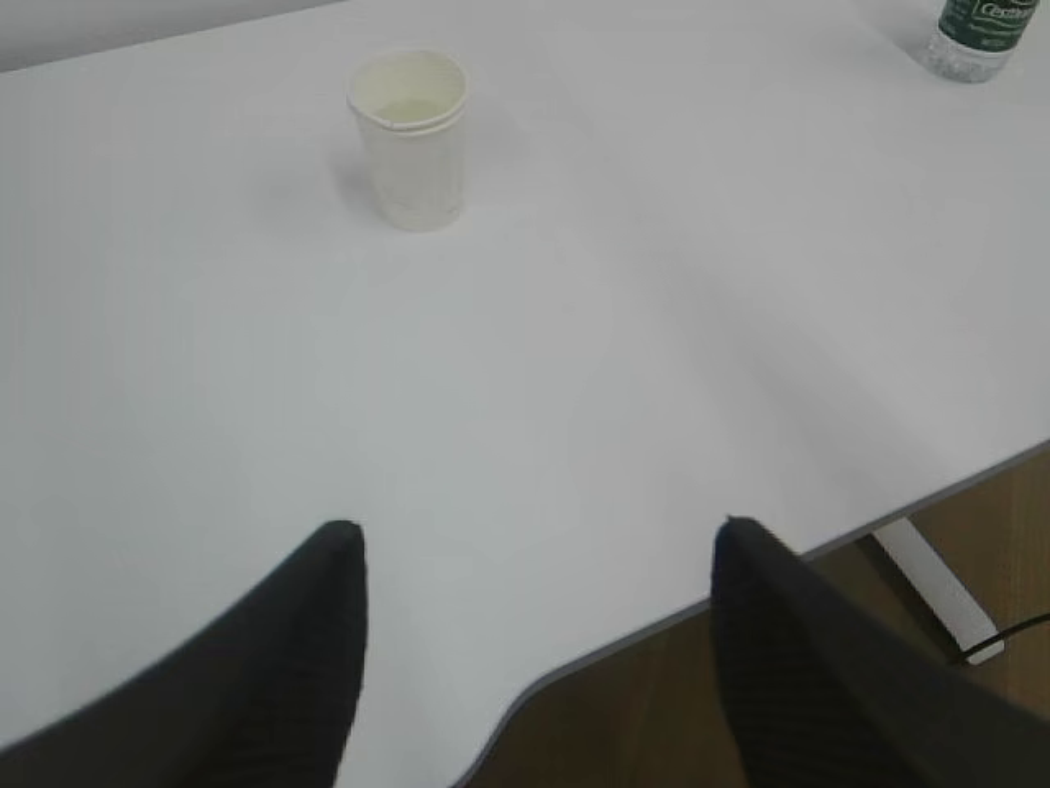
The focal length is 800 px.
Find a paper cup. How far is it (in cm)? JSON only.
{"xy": [414, 138], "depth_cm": 44.0}
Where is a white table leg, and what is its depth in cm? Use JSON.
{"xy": [929, 583], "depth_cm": 113.0}
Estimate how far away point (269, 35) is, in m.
0.636
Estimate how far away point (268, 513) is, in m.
0.378
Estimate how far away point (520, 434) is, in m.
0.407
